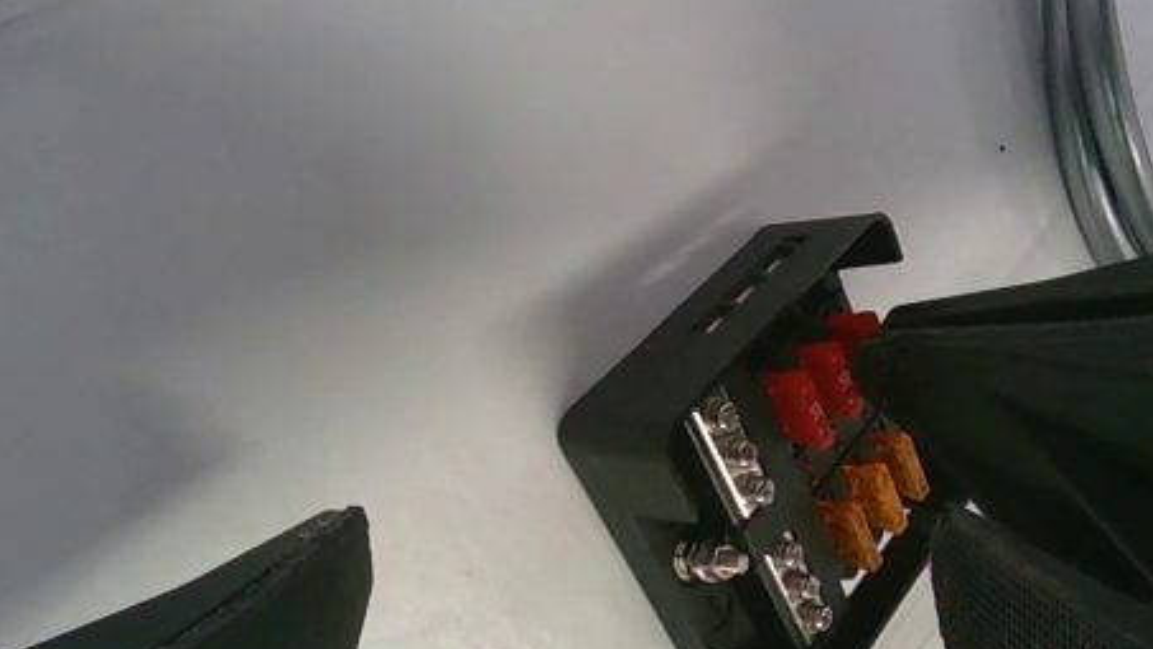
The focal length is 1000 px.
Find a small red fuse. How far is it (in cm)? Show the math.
Pixel: (792, 390)
Edge pixels: (784, 373), (814, 446)
Size in the image = sqrt((814 - 784)^2 + (446 - 373)^2) = 79 px
True size: about 1.7 cm
Depth = focal length * true size / size in the image = 1000 * 1.7 / 79 = 21.5 cm
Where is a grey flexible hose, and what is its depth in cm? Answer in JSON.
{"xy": [1121, 207], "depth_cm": 35.7}
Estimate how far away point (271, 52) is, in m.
0.163
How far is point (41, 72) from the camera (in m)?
0.141
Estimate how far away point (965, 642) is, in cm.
13.2
